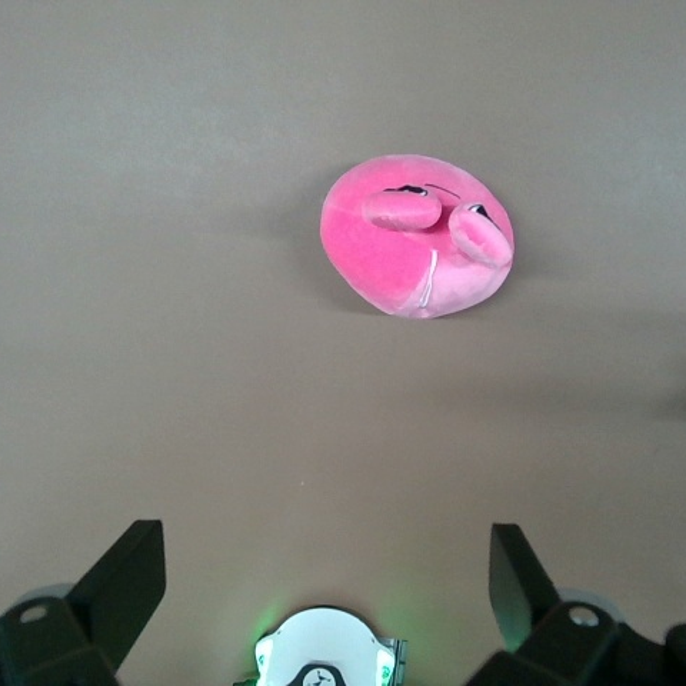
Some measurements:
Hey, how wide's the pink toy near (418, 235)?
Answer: 17.3 cm
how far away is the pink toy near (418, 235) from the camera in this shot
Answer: 46.0 cm
